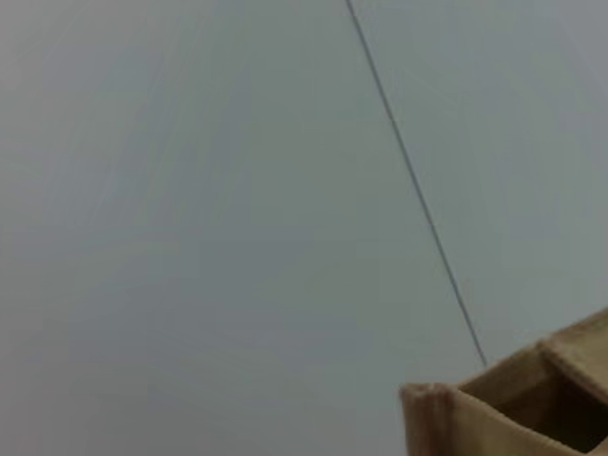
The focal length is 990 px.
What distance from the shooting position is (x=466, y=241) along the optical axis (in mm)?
600

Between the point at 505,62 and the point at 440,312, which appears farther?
the point at 505,62

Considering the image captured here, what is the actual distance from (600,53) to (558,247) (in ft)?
0.556

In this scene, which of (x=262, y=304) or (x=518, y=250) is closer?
(x=262, y=304)

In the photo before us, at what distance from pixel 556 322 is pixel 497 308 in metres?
0.051

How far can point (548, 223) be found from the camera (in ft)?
2.133

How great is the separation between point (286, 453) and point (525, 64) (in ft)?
1.084

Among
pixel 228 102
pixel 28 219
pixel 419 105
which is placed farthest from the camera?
pixel 419 105

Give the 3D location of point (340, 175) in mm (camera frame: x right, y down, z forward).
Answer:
(20, -29, 553)

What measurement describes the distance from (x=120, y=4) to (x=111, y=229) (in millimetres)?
119

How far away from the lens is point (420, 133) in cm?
60.0

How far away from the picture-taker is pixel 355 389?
521 mm

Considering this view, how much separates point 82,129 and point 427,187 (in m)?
0.220

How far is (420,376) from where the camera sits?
21.68 inches

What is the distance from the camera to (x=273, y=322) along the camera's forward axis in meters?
0.500

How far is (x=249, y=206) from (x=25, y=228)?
12.2cm

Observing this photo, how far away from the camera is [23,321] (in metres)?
0.423

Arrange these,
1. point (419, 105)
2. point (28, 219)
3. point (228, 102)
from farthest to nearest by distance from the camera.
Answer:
point (419, 105), point (228, 102), point (28, 219)

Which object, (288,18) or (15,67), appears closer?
(15,67)

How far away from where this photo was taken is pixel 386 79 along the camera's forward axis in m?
0.594

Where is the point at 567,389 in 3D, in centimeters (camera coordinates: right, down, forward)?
(6.0, 3.7, 23.4)

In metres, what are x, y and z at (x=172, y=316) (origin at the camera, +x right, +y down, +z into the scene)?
(-0.062, 0.042, 0.466)

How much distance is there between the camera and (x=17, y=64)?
1.480 feet
